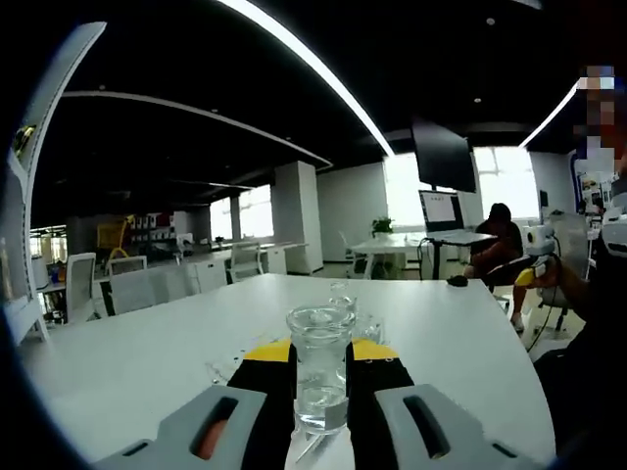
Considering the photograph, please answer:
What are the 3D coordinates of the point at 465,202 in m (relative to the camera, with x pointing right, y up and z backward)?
(3.379, 0.848, -3.885)

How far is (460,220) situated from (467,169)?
0.330 metres

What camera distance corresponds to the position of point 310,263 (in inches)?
181.93

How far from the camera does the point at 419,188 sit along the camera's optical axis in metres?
4.497

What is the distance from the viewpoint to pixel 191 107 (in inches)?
74.38

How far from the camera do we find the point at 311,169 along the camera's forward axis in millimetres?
4896

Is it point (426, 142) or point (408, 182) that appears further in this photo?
point (408, 182)

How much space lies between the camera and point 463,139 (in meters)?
1.011

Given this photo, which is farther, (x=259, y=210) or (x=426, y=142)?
(x=259, y=210)

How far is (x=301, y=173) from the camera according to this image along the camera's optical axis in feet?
14.925

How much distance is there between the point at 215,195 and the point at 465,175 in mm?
6665

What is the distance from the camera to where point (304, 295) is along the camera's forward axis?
2.735 ft

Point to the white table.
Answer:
(147,343)

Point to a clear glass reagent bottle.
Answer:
[320, 364]

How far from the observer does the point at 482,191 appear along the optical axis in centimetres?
369.3

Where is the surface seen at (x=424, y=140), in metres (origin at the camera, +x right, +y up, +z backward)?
(0.502, 0.471, -0.822)

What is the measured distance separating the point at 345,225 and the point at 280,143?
2.731m

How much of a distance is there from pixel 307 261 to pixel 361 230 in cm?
172.1

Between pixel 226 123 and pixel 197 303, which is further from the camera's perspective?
pixel 226 123
